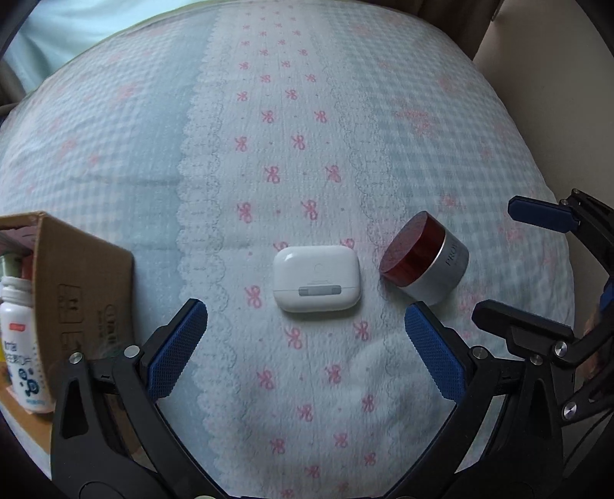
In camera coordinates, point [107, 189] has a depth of 161 mm.
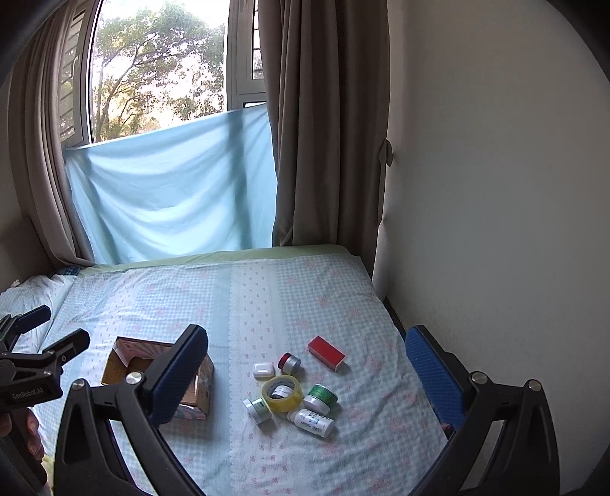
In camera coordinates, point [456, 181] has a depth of 540 mm.
